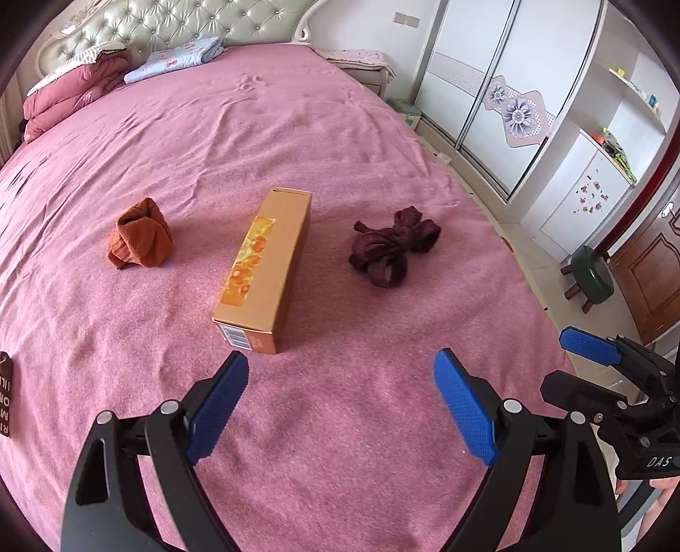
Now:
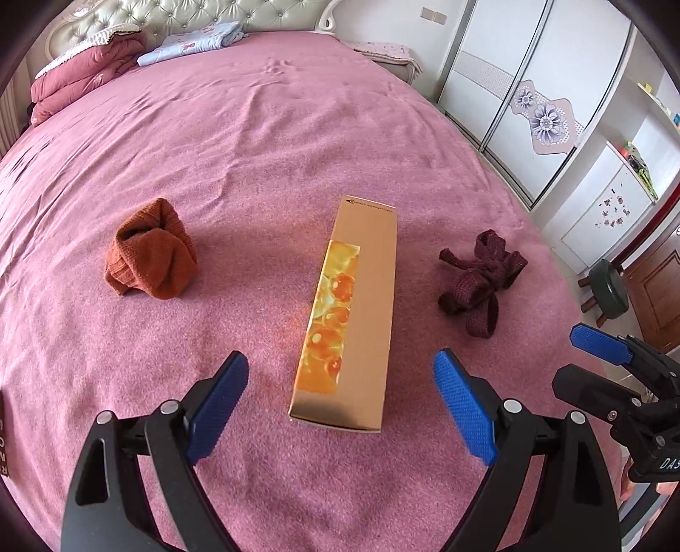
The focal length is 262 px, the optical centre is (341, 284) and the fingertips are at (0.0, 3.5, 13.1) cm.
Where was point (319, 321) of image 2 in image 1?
[240, 264]
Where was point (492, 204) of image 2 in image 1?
[426, 187]
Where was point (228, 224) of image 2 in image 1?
[196, 216]
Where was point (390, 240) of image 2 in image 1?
[299, 213]
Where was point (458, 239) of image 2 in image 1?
[381, 217]
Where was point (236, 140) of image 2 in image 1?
[206, 153]
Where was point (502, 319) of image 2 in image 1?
[415, 277]
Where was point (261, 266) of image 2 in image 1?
[216, 242]
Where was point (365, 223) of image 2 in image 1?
[283, 204]
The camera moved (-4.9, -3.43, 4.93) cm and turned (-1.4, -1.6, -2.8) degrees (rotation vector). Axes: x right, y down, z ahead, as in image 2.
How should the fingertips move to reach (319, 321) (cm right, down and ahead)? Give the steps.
Match in image 1: (240, 264)
Lens distortion: too large to triangulate
Depth by eye ≈ 10.6 cm
Right of the camera = (x − centre x) × depth / focal length = (319 − 341) × 10.6 / 262 = -0.9 cm
Down from the camera = (y − centre y) × depth / focal length = (321 − 284) × 10.6 / 262 = 1.5 cm
From the fingertips = (right, down, depth) − fingertips = (-0.9, 1.5, 10.6) − (0.0, 3.5, 13.1) = (-0.9, -2.0, -2.5) cm
Between the fingers? no
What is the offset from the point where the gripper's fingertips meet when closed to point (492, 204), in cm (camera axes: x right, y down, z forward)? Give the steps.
Match in image 1: (426, 187)
Lens distortion: too large to triangulate
Depth by eye ≈ 25.2 cm
Right of the camera ≈ 17.2 cm
Down from the camera ≈ -9.1 cm
From the fingertips = (right, down, depth) − fingertips = (17.2, -9.1, 25.2) − (0.0, 3.5, 13.1) = (17.2, -12.6, 12.1) cm
Between the fingers? no
